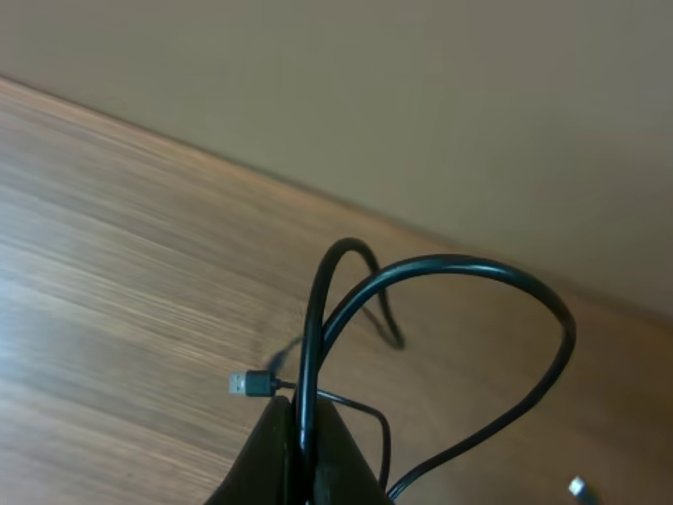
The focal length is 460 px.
pixel (491, 309) distance from viewpoint (centimetres) ... 42.6
d(pixel (100, 62), pixel (49, 206)) (centimetres) ... 12.1
distance camera to pixel (49, 206) (centimetres) ... 34.9
pixel (149, 236) depth estimate (centimetres) ... 36.4
closer to camera (pixel (515, 114) vs pixel (100, 62)) ... pixel (515, 114)
